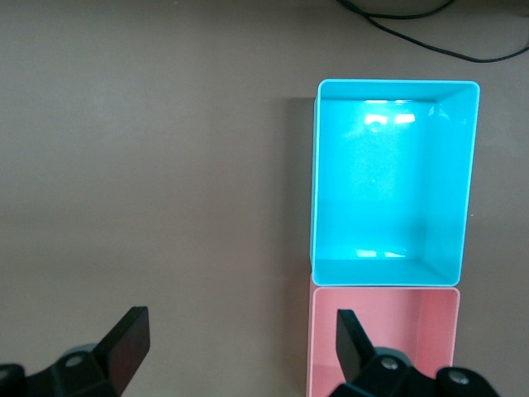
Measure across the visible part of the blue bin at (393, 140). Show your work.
Physical span ≈ 24.2 cm
Edges: (312, 181), (468, 185)
Span in pixels = √((468 − 312)² + (185 − 181)²) = 156 px
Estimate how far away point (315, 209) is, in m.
0.493
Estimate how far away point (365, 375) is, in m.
0.100
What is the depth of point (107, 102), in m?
0.569
